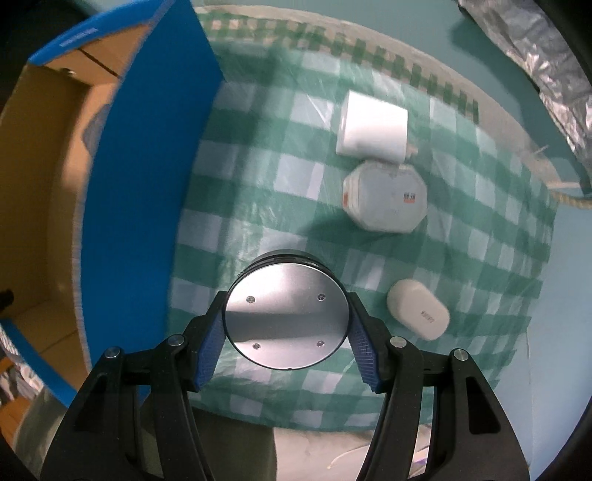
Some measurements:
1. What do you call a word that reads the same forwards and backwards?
It is called a palindrome.
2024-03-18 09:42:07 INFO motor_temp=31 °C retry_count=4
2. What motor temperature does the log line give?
31 °C
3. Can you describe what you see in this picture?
My gripper is at a round object with a silver top, over a green and white checked cloth with a few small white items on it and a blue-sided cardboard box to the left.
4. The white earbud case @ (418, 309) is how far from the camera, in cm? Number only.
16.8
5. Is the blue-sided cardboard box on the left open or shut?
Open
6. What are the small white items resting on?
A checked cloth
